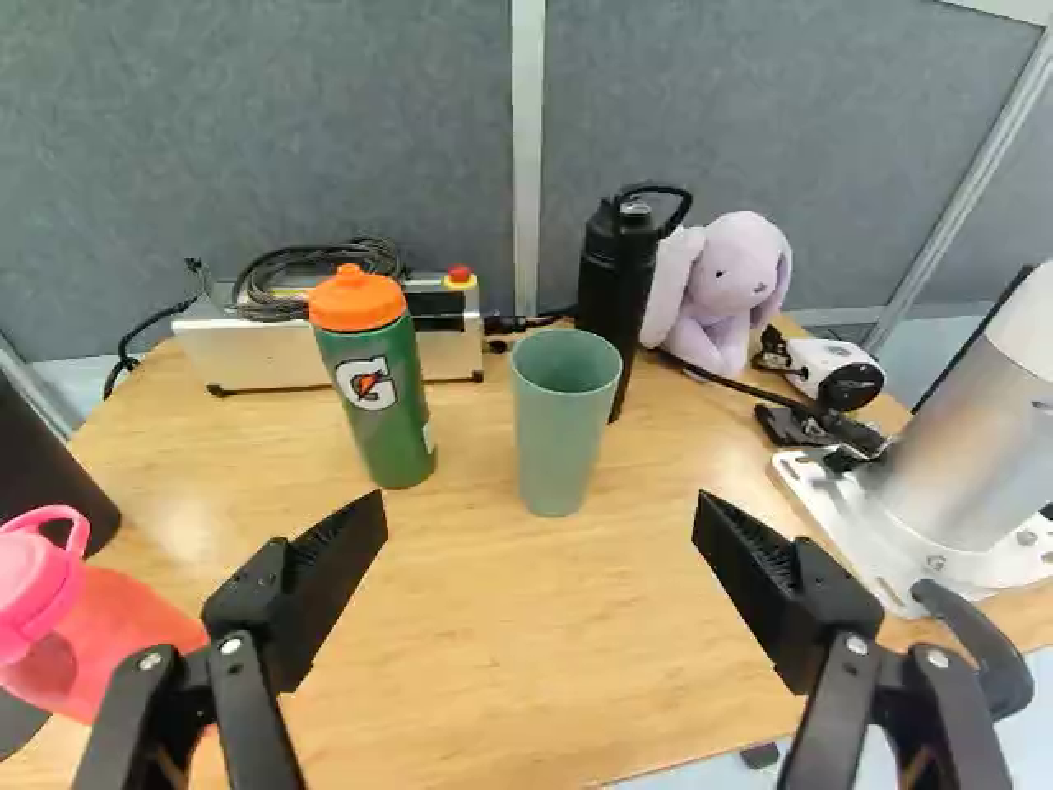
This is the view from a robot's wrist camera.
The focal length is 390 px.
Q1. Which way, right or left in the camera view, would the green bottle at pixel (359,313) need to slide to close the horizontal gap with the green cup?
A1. Right

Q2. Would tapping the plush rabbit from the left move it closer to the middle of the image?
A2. No

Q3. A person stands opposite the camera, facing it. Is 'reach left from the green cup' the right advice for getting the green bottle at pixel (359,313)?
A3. No

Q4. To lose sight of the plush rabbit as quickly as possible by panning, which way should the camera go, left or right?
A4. Left

